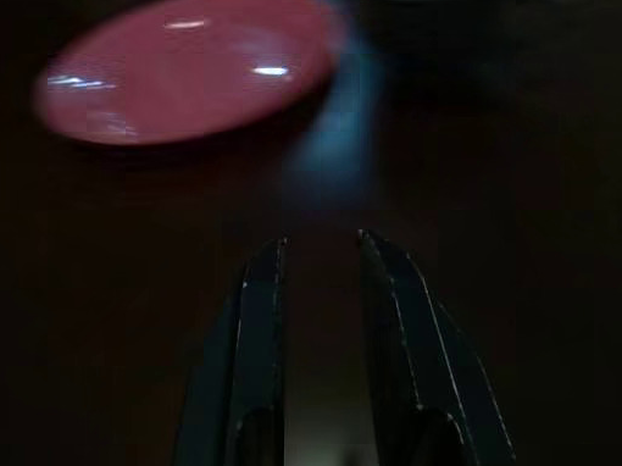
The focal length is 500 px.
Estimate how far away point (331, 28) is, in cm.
32.6
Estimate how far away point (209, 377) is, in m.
0.070
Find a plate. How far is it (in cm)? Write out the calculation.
Position in the image: (201, 62)
Endpoints: (36, 109), (341, 24)
Size in the image = sqrt((341 - 36)^2 + (109 - 24)^2) = 317 px
True size: about 21.1 cm
Distance from the camera = focal length * true size / size in the image = 500 * 21.1 / 317 = 33.3 cm
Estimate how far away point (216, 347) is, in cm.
7.4
